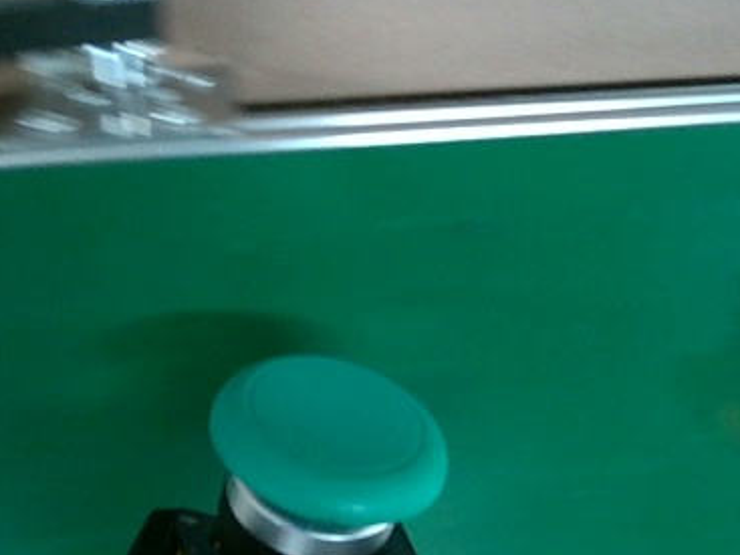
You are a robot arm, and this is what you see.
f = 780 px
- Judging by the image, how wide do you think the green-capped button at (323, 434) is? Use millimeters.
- Around 39 millimeters, I'd say.
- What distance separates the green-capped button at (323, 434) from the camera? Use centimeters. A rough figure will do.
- I'd say 13 centimeters.
